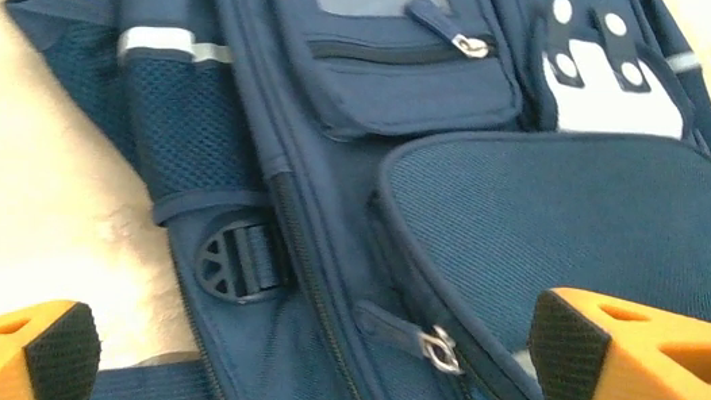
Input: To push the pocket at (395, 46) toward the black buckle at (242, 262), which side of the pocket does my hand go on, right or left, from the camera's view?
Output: right
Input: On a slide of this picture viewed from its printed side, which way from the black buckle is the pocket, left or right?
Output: right
